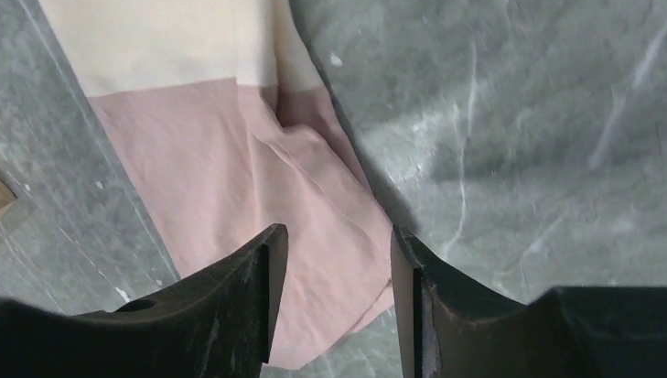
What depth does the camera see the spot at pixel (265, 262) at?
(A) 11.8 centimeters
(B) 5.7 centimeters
A
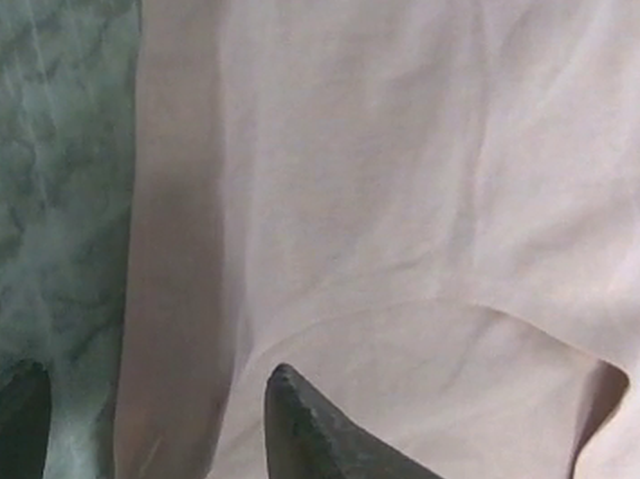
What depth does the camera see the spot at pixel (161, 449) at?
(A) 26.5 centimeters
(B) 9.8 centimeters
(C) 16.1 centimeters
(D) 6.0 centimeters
C
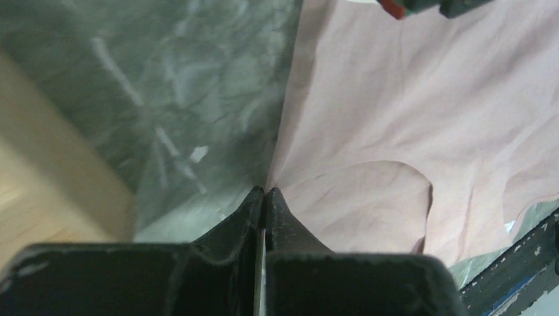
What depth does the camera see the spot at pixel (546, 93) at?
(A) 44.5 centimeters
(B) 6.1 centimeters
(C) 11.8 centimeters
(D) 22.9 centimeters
D
